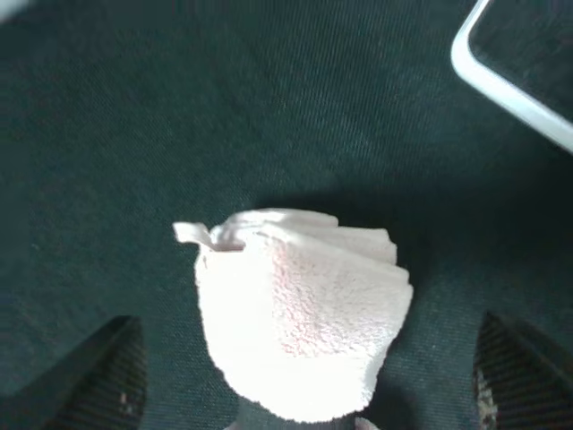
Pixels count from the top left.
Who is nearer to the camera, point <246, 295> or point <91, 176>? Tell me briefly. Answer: Point <246, 295> is nearer the lens.
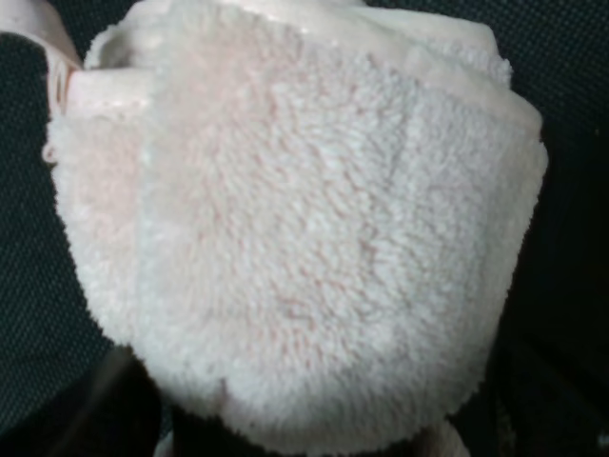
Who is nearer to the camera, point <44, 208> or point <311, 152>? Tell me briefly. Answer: Point <311, 152> is nearer the lens.
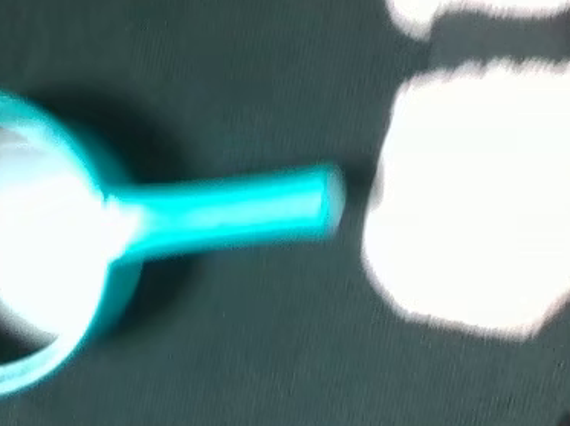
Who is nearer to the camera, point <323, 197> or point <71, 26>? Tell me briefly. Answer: Point <323, 197> is nearer the lens.
